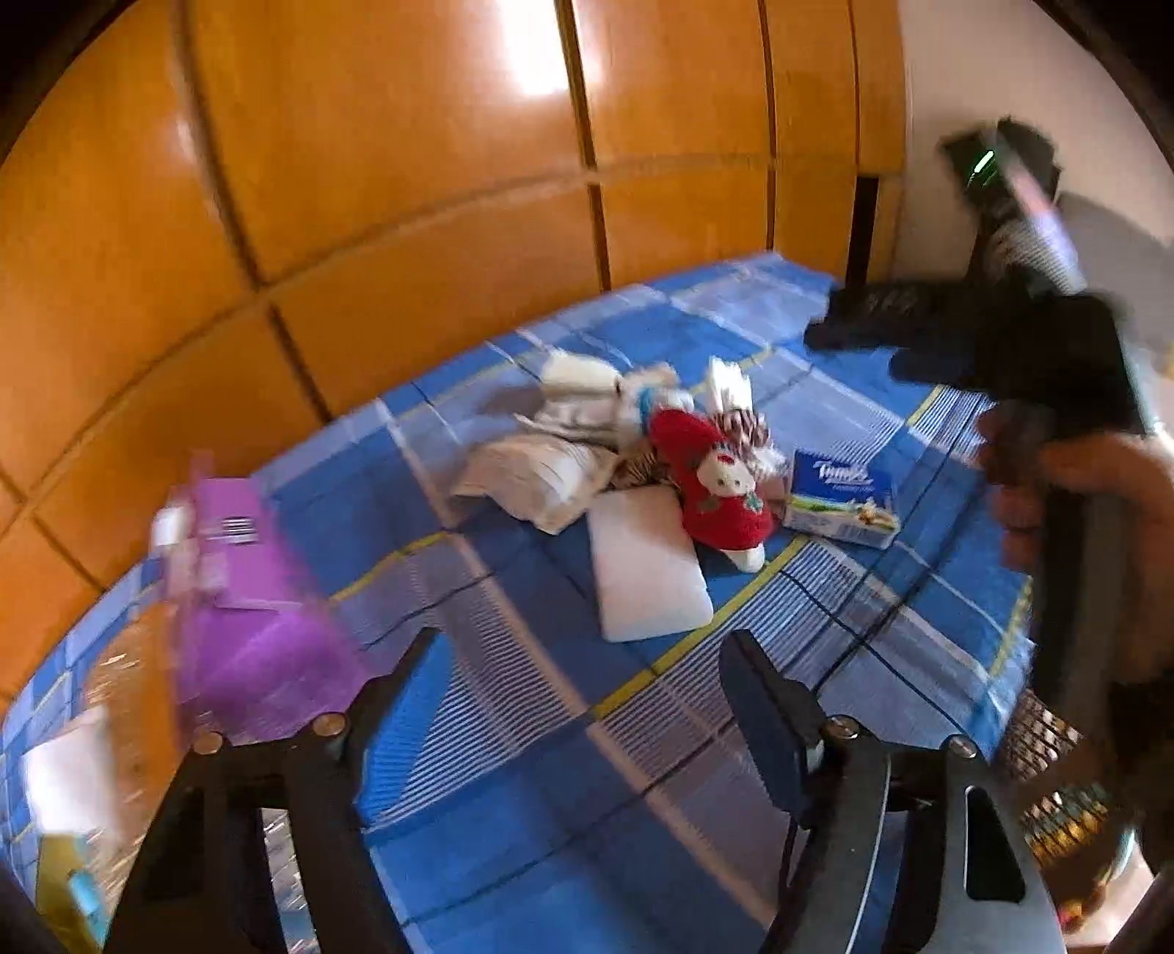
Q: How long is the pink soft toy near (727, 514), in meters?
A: around 0.106 meters
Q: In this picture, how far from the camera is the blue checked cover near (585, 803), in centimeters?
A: around 17.4 centimeters
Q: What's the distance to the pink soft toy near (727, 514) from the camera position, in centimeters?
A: around 23.3 centimeters
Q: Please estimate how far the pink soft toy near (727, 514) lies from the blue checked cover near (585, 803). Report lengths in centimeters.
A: around 16.2 centimeters
